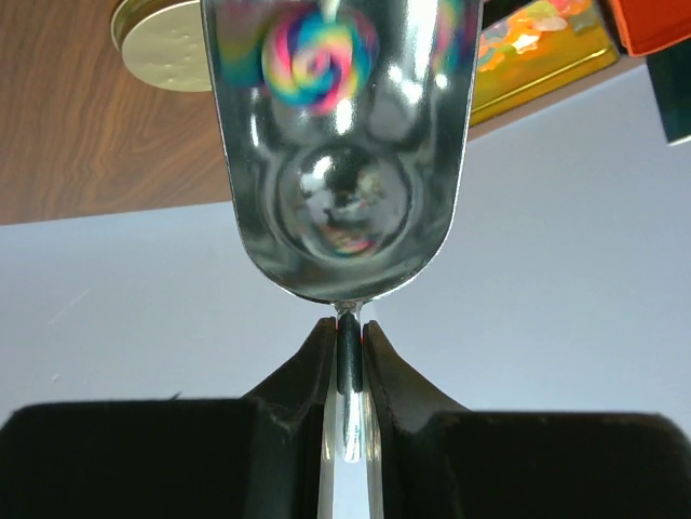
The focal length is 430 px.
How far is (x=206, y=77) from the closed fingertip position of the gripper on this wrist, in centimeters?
17.3

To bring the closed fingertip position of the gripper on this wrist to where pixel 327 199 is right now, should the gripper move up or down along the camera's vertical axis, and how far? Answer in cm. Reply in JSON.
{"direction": "up", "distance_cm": 3.5}

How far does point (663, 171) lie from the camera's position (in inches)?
21.71

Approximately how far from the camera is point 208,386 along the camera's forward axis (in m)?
0.609

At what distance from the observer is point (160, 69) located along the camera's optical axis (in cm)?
21.6

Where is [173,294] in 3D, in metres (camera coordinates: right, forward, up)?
(-0.257, 0.600, -0.040)

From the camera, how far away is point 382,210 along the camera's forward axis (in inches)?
4.36

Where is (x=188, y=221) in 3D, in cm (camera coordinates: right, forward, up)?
(-25.0, 63.8, 6.8)

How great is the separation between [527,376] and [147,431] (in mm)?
779

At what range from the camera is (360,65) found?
0.095m

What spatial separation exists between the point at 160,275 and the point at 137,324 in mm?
75

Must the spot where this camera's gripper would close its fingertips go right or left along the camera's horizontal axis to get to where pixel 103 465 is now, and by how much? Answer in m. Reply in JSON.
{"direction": "left", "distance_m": 0.017}

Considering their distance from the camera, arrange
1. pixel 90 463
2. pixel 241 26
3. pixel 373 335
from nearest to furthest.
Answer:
pixel 90 463 → pixel 241 26 → pixel 373 335

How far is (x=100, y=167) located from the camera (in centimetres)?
35.2

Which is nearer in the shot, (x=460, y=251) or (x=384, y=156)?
(x=384, y=156)

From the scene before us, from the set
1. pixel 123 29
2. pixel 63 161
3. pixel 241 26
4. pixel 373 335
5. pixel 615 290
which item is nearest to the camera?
pixel 241 26

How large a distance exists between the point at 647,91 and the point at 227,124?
0.637 meters

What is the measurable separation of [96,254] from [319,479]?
0.576m

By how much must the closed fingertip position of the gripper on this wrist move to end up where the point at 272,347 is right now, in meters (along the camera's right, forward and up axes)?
(-0.134, 0.555, -0.116)

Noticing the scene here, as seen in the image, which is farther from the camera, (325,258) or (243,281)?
(243,281)

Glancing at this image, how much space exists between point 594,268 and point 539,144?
0.670 ft

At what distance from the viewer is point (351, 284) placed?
0.122m

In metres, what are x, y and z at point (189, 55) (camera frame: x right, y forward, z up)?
(-0.083, 0.212, 0.106)

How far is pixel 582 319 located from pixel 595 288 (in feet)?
0.178

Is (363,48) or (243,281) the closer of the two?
(363,48)

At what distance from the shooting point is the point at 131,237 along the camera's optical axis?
57.1 centimetres

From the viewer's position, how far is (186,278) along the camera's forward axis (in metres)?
0.618
